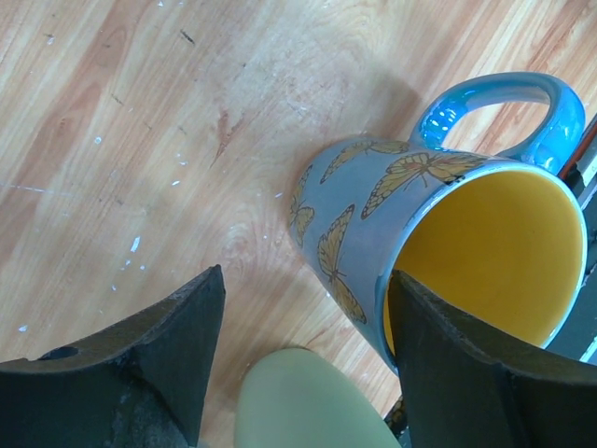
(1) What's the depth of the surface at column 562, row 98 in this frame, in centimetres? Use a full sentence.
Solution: From the viewpoint of this photo, the surface at column 562, row 98 is 14.2 centimetres away.
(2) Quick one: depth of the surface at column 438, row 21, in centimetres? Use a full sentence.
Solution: From where the picture was taken, the surface at column 438, row 21 is about 22.3 centimetres away.
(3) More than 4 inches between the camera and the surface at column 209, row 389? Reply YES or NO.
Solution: YES
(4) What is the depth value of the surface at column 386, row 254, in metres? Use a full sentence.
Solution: Measured from the camera, the surface at column 386, row 254 is 0.122 metres away.
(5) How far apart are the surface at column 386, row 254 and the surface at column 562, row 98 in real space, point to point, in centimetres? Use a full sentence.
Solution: The 3D distance between the surface at column 386, row 254 and the surface at column 562, row 98 comes to 9.0 centimetres.
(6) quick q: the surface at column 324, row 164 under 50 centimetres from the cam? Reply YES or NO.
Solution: YES
